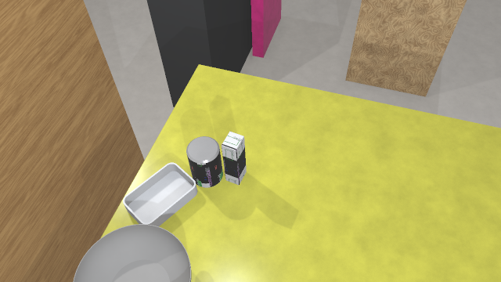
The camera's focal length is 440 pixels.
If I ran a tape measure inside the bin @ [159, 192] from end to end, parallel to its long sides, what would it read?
5.7 inches

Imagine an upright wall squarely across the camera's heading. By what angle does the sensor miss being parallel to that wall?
53°

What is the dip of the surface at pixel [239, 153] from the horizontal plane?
90°

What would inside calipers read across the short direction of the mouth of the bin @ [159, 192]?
3.5 inches

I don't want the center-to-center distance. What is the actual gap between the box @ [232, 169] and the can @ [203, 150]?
0.4 inches

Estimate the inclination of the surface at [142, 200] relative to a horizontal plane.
1°

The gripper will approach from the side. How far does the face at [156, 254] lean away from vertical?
57°

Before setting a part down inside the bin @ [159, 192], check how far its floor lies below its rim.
1.2 inches

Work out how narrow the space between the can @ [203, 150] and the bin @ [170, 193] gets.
0.2 inches

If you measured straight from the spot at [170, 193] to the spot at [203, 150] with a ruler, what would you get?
5.7 inches

